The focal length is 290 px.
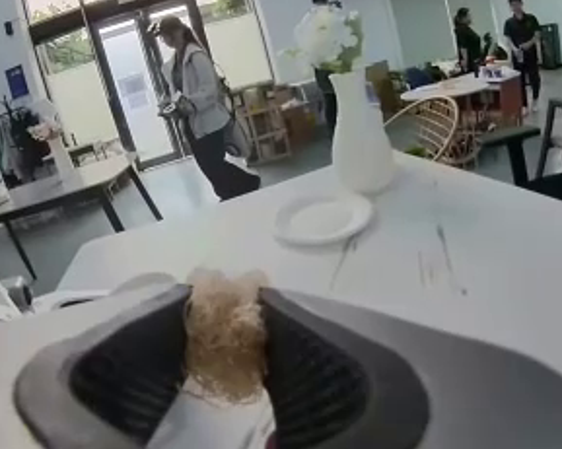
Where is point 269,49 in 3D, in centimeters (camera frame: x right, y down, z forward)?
(-10.4, -253.5, 378.3)

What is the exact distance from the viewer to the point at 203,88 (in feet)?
5.302

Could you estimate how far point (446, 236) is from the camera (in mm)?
357

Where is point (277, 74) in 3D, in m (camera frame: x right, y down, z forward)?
(-0.005, -2.189, 3.960)

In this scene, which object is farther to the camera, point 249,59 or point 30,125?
point 249,59

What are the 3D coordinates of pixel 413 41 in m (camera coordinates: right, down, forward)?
(2.501, -3.072, 4.436)

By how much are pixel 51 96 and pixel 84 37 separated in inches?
40.55

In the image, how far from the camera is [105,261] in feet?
1.529

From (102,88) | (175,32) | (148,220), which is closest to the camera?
(175,32)

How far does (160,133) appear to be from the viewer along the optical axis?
13.140 ft

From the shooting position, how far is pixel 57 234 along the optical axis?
267.6cm

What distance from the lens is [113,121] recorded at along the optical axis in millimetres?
3671

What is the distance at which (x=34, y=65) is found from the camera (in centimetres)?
279.6

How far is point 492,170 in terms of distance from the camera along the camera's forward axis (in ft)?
6.744

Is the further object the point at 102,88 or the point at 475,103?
the point at 102,88

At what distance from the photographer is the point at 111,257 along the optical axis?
1.556 feet

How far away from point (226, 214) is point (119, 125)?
4.140m

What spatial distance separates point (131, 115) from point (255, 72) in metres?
2.038

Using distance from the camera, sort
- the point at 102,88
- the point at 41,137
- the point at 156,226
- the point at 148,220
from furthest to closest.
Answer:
the point at 102,88 → the point at 148,220 → the point at 41,137 → the point at 156,226

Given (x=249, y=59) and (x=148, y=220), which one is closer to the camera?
(x=148, y=220)

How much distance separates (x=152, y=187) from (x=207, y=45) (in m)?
2.271

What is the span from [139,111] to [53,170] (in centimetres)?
152.7

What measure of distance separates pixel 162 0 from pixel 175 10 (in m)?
0.254
